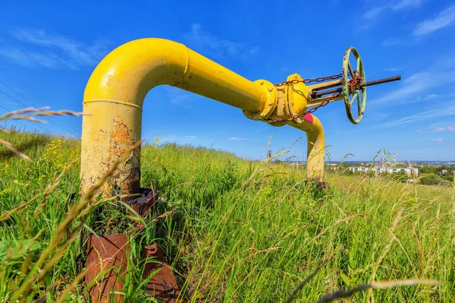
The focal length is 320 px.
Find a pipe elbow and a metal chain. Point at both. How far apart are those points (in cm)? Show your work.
Pipe elbow: pixel (137, 71), depth ≈ 126.9 cm
Metal chain: pixel (324, 102), depth ≈ 226.9 cm
Offset across the image ≈ 105.4 cm
Depth offset = 226.9 − 126.9 = 100.0 cm
Distance = √(offset across the image² + depth offset²) = √(105.4² + 100.0²) = 145.3 cm
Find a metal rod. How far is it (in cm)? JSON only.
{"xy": [360, 86], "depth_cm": 221.2}
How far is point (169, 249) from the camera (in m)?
1.408
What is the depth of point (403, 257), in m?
1.429
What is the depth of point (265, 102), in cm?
230.1
